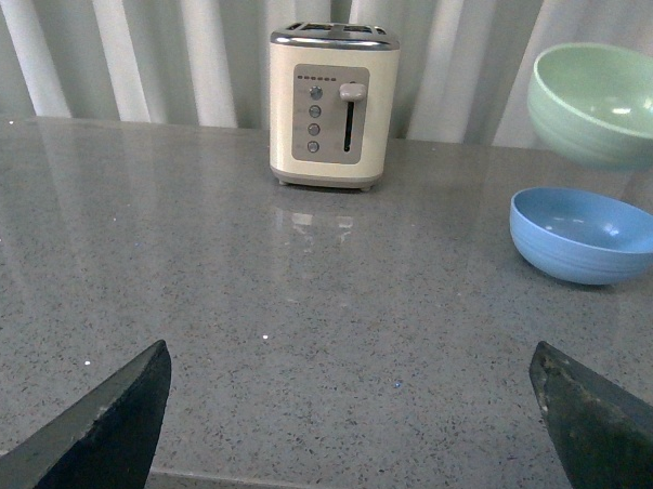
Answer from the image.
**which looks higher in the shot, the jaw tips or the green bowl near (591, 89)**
In the shot, the green bowl near (591, 89) appears higher than the jaw tips.

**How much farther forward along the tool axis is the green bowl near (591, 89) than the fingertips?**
The green bowl near (591, 89): 350 millimeters.

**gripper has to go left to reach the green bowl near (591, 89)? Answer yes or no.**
no

